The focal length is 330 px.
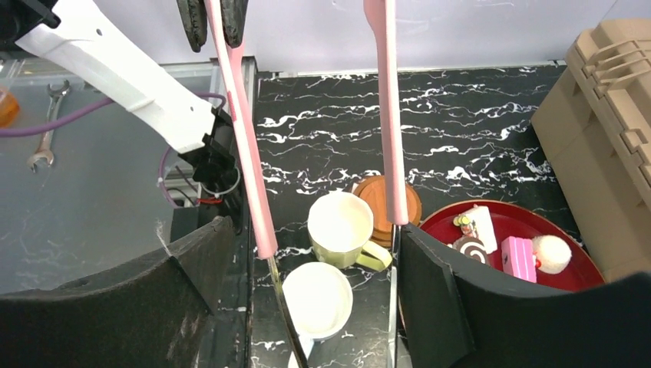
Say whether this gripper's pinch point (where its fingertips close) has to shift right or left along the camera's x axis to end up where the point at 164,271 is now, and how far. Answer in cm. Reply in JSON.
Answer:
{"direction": "left", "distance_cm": 3.5}

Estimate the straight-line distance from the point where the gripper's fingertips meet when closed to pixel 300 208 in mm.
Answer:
403

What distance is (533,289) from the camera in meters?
0.069

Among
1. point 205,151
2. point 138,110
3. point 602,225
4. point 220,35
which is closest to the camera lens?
point 220,35

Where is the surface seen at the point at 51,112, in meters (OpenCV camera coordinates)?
(-0.536, -0.147, 0.643)

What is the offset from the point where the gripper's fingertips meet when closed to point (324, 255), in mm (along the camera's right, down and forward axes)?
(6, 71, 280)

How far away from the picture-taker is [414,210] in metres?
0.501

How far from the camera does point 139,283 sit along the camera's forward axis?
3.01 inches

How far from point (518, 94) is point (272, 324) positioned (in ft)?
2.111

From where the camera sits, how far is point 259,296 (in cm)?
48.2

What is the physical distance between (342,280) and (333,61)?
51.6cm

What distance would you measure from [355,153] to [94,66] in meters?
0.402

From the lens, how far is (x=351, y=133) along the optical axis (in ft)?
2.055

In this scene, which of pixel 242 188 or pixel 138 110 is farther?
pixel 242 188

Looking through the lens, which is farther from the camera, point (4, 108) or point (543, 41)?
point (543, 41)

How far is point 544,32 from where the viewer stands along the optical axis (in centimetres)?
71.2

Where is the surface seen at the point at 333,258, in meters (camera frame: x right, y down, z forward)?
(0.010, 0.091, 0.425)

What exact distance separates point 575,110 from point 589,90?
5.8cm

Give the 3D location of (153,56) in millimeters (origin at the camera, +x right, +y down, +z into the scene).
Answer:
(-365, -277, 696)

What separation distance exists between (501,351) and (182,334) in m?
0.085

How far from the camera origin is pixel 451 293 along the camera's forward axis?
0.080m

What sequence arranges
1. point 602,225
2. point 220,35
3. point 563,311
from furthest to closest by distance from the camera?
point 602,225
point 220,35
point 563,311

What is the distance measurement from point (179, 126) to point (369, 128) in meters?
0.349

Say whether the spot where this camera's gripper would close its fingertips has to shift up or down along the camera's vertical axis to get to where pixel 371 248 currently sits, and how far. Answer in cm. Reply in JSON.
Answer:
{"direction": "down", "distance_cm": 5.8}

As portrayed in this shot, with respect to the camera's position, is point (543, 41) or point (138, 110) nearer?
point (138, 110)

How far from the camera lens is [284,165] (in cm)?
59.1

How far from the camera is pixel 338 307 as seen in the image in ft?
1.326
